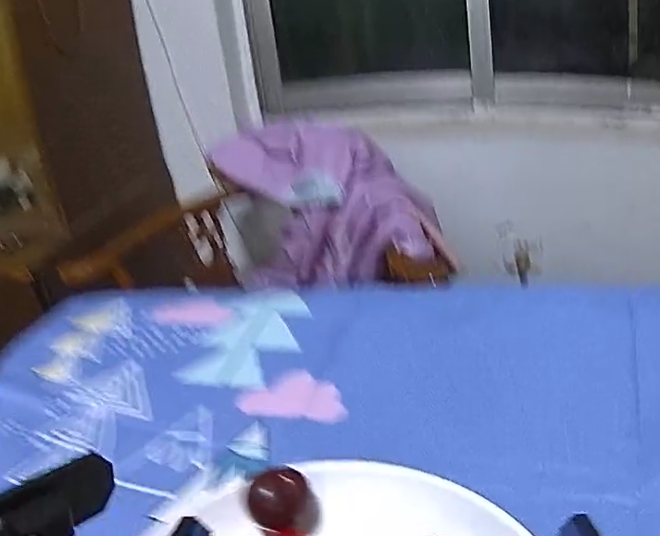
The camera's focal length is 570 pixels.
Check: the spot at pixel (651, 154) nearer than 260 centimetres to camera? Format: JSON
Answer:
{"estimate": true}
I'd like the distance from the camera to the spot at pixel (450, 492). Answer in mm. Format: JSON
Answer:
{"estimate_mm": 295}
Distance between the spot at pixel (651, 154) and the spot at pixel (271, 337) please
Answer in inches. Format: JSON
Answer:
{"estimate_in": 40.4}
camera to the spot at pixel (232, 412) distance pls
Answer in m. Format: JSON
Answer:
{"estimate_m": 0.437}
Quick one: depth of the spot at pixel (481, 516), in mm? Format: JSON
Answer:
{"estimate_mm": 279}
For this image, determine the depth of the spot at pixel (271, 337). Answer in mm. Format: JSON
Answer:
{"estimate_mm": 514}
